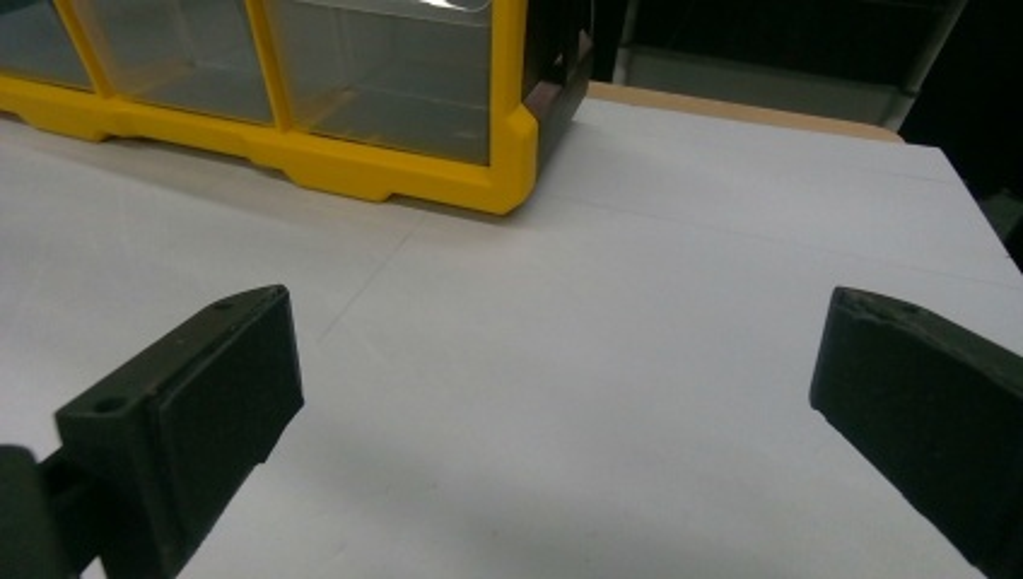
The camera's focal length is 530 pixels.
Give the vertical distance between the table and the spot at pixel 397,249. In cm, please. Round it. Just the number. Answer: 0
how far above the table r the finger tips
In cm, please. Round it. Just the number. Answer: 7
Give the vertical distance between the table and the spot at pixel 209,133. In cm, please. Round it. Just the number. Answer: 2
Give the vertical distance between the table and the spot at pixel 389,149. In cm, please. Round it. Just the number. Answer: 3
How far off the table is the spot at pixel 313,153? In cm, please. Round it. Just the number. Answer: 2
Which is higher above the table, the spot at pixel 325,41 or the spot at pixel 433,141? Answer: spot at pixel 325,41
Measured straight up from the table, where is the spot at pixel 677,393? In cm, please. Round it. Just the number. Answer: 0
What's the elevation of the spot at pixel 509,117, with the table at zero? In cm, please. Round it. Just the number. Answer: 6
